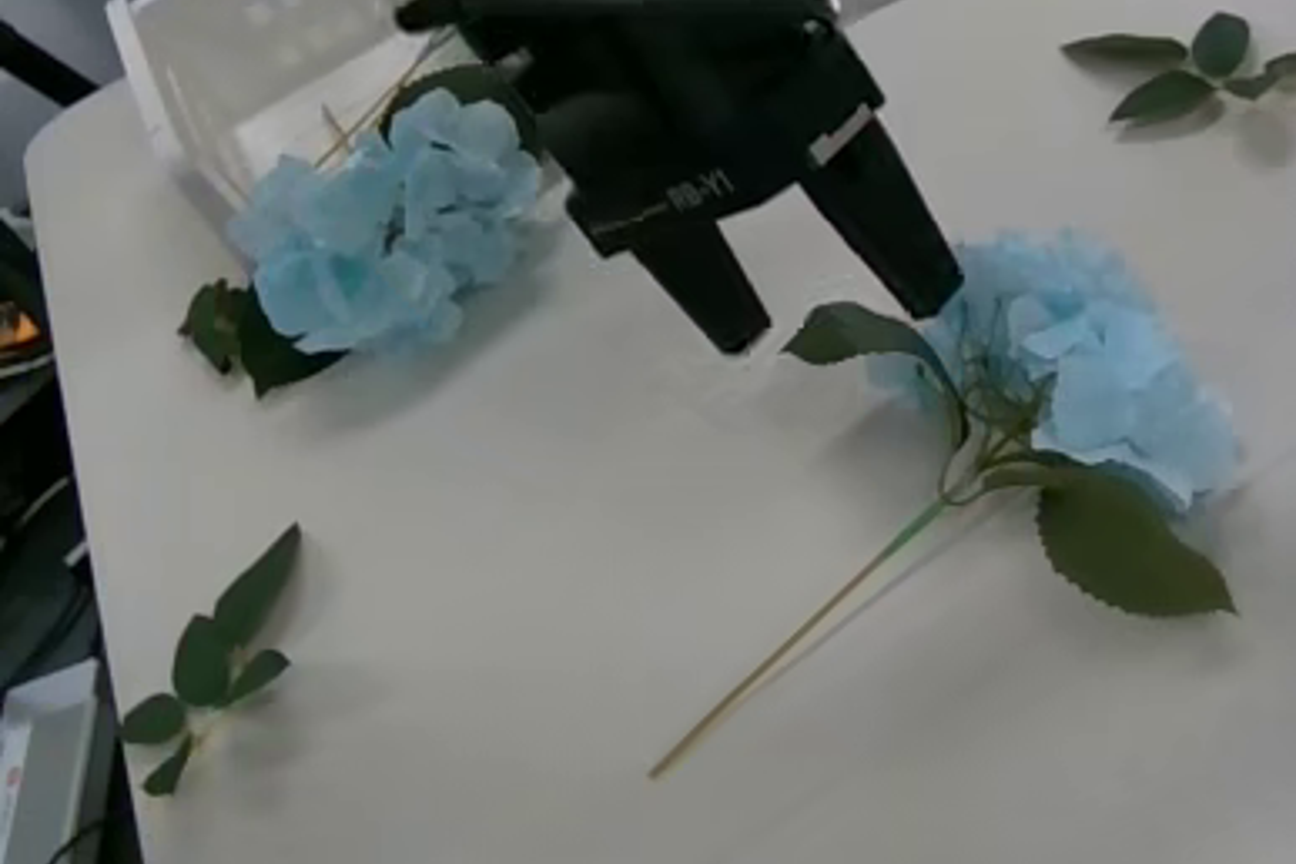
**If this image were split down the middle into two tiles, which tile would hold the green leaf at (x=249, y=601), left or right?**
left

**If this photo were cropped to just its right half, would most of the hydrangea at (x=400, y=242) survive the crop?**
no

